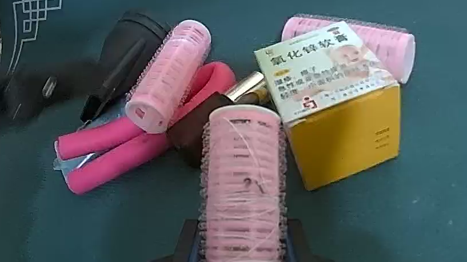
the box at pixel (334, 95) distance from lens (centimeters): 11.7
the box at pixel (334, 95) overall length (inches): 2.4
